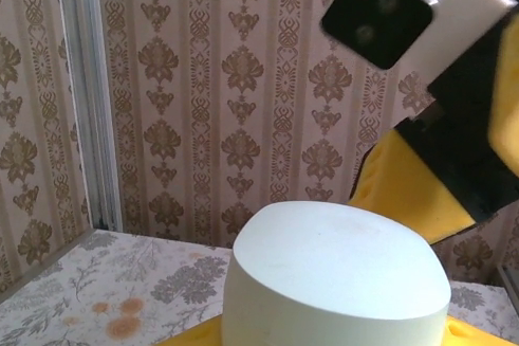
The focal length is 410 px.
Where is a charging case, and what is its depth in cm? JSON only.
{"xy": [337, 291], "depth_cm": 6.0}
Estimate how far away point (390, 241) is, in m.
0.08
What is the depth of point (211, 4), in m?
0.62
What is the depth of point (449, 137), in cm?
19.9
